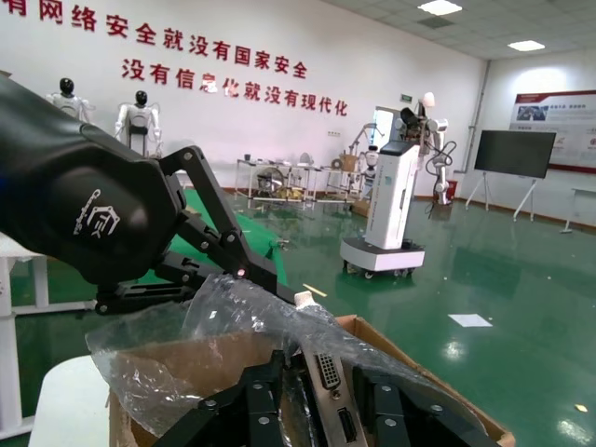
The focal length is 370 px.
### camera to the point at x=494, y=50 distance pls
737 centimetres.

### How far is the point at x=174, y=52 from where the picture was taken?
558 centimetres.

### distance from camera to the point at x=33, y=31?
487 centimetres.

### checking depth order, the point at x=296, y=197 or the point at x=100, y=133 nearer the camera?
The point at x=100, y=133.

